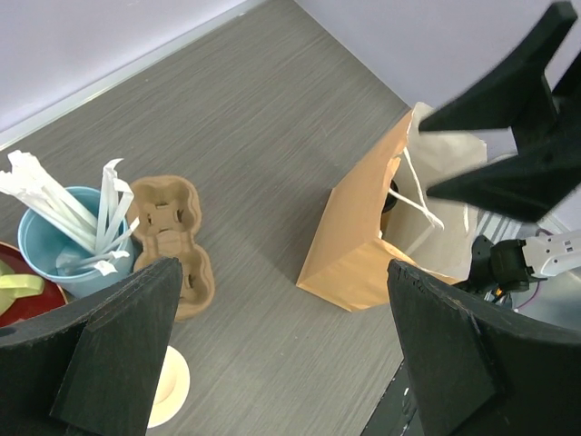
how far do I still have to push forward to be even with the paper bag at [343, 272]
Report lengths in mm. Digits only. 168
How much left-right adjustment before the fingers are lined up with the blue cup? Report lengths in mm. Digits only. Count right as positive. -281
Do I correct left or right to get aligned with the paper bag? right
